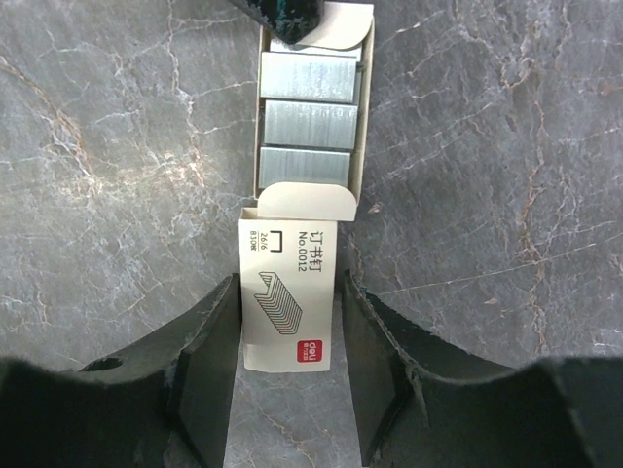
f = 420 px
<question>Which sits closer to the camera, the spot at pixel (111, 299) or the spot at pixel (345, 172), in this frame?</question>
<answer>spot at pixel (345, 172)</answer>
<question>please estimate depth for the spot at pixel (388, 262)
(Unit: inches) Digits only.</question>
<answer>6.0</answer>
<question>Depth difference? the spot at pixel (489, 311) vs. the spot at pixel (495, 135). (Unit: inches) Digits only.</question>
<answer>0.8</answer>
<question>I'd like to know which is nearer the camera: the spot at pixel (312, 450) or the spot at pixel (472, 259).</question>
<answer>spot at pixel (472, 259)</answer>
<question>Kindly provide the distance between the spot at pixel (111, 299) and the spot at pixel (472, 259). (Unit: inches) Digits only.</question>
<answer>5.2</answer>
